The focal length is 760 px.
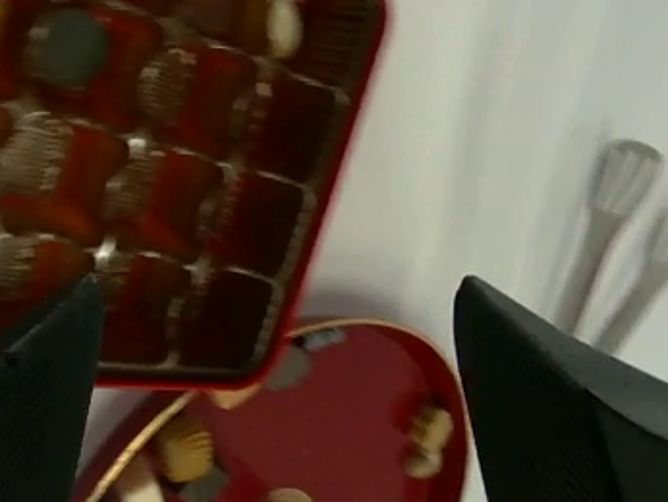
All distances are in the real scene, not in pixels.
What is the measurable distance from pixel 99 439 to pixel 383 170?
0.202 metres

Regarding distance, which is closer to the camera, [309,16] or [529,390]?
[529,390]

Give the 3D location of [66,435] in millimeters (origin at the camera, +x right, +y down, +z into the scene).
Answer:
(-45, 31, 126)

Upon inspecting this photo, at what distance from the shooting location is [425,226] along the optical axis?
459 millimetres

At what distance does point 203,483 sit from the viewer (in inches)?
15.03

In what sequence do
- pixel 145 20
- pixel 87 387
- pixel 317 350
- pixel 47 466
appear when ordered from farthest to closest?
1. pixel 317 350
2. pixel 145 20
3. pixel 87 387
4. pixel 47 466

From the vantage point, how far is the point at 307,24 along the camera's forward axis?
32.7 cm

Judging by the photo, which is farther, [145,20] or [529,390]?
[145,20]

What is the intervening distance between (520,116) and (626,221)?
0.138m

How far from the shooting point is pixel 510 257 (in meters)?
0.527

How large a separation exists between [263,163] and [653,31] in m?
0.367

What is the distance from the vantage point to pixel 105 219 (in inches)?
12.20

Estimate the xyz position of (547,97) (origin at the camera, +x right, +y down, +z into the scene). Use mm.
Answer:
(139, -100, 496)

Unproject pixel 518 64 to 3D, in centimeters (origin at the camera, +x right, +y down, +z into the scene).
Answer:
(11.3, -11.5, 46.7)

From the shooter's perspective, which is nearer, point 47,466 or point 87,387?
point 47,466

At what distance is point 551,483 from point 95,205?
9.63 inches

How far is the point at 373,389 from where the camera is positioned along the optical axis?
0.471 meters

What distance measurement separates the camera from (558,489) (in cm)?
9.9

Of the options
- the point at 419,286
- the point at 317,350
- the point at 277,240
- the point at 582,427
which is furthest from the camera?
the point at 419,286

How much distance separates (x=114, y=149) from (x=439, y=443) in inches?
12.07

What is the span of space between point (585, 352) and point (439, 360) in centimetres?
36.4

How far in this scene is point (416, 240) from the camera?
45.6 cm

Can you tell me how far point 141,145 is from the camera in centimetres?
31.0
